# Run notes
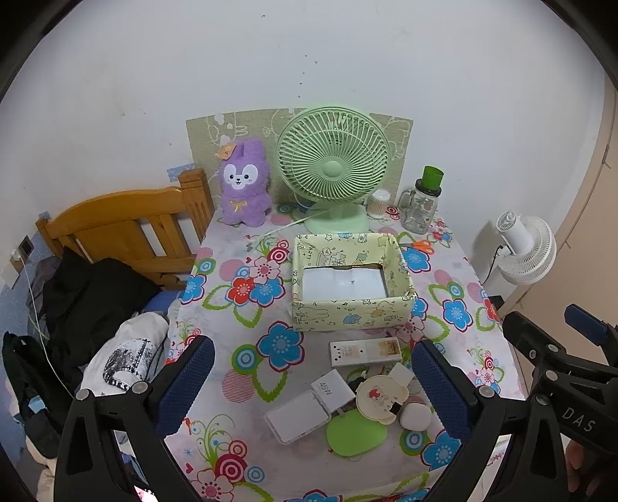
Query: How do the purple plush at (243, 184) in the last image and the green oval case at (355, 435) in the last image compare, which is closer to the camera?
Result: the green oval case
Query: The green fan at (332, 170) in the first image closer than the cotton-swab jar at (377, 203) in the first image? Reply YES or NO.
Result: YES
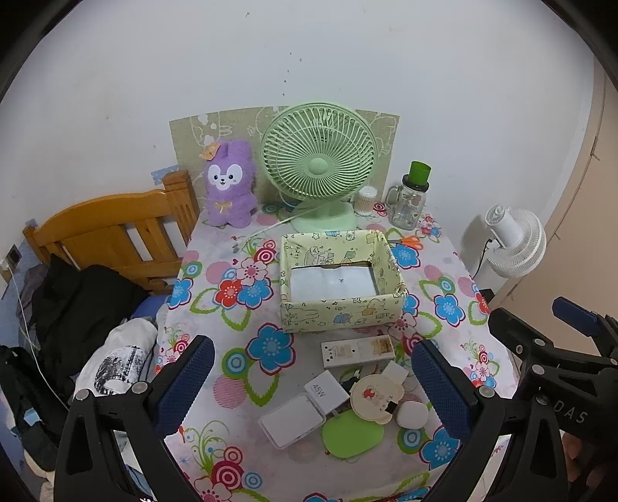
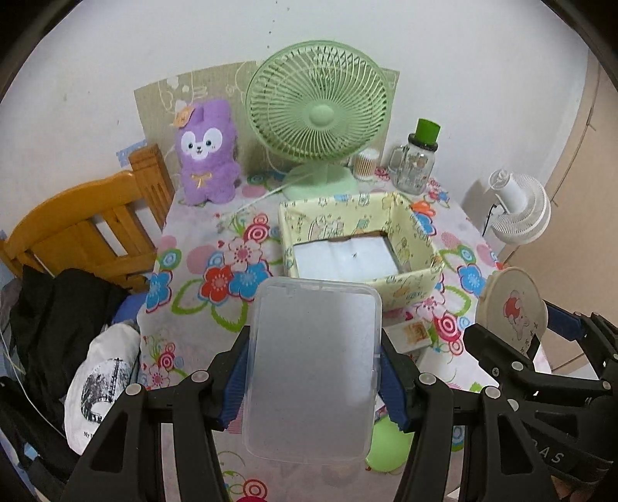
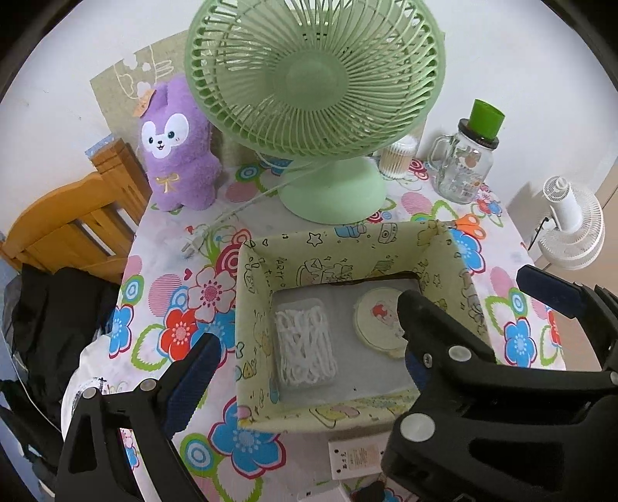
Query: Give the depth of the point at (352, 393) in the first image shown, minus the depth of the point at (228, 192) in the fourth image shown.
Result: -58 millimetres
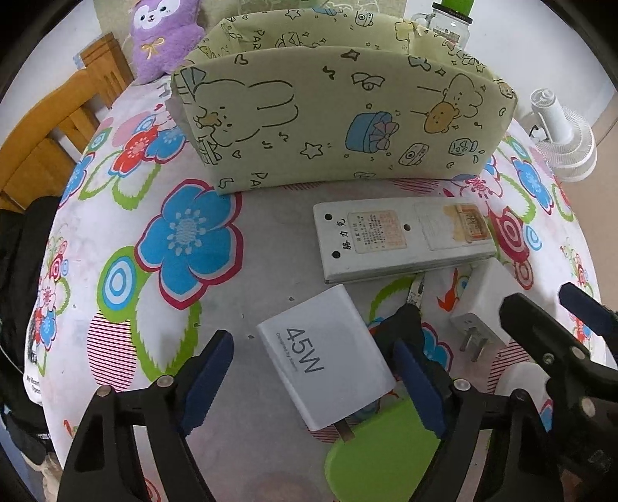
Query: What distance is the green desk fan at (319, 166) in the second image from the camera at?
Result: 384 millimetres
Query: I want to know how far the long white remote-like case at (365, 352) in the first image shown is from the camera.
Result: 371 millimetres
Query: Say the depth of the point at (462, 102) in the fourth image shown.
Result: 305 millimetres
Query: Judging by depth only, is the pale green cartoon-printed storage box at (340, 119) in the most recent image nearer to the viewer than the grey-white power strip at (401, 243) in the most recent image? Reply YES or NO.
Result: YES
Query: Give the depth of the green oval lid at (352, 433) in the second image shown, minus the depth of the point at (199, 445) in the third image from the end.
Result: 244 millimetres
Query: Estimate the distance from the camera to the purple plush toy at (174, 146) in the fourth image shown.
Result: 264 millimetres
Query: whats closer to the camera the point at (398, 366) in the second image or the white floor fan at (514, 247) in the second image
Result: the point at (398, 366) in the second image
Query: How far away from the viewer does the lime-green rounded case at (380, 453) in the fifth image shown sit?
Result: 97 millimetres
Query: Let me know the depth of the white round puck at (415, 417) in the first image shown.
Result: 295 millimetres
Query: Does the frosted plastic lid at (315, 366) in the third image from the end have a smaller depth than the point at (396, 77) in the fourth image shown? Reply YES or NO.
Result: YES
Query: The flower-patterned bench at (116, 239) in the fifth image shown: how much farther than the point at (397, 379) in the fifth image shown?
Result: 23 millimetres
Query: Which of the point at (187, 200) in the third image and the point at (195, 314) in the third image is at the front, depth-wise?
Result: the point at (195, 314) in the third image
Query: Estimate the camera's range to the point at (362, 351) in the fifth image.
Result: 97 millimetres
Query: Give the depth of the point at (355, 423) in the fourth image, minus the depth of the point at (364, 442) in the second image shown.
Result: -151 millimetres
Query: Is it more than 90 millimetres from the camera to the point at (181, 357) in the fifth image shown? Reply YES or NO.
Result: YES
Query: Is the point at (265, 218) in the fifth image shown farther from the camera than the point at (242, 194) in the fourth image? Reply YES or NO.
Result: NO
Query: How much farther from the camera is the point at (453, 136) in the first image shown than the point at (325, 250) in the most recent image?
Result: 405 millimetres
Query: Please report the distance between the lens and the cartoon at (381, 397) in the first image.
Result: 312 millimetres
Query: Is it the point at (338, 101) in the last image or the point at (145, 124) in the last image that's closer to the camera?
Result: the point at (338, 101) in the last image
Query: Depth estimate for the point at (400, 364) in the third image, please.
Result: 83 millimetres
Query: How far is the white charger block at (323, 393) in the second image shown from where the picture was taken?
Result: 314 millimetres
